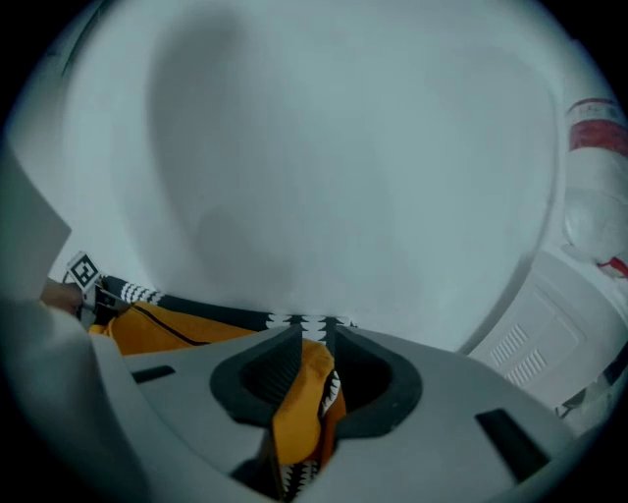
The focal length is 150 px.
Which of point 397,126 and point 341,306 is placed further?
point 341,306

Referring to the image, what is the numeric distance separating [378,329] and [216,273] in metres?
0.340

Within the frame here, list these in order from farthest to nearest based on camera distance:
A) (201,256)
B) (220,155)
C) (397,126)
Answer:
(201,256) > (220,155) > (397,126)

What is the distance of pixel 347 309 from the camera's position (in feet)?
0.834

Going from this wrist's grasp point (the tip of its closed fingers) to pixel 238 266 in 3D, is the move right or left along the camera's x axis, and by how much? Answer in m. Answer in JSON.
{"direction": "left", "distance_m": 0.121}

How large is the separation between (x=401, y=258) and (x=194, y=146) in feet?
1.111

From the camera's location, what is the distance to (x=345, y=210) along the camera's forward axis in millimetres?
176

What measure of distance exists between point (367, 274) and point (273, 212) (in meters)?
0.161

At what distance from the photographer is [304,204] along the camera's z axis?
0.177 metres

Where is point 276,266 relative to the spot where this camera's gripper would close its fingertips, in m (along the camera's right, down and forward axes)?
(-0.054, -0.030, 0.117)

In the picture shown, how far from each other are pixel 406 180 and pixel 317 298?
0.217 m

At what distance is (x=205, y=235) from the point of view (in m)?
0.210

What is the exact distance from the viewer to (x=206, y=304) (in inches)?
11.50

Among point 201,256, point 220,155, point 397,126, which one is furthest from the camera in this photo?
point 201,256

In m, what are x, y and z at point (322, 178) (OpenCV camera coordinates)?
(0.008, -0.085, 0.161)

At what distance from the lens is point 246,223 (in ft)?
0.639

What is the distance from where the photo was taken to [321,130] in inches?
5.32

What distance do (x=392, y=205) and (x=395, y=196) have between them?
0.012m

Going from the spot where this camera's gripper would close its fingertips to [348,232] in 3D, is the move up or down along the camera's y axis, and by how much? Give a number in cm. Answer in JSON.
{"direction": "up", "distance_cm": 7.8}

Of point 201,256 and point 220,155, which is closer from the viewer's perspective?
point 220,155

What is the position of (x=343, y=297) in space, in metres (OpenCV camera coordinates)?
(0.048, 0.076, 0.240)

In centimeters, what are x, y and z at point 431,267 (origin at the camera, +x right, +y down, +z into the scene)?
(18.5, 2.6, 20.1)

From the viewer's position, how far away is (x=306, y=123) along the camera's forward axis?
5.21 inches

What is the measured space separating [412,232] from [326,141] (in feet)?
0.518

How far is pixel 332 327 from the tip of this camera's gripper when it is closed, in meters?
0.174

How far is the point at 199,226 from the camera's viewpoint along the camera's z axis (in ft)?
0.667

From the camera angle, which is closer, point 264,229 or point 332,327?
point 264,229
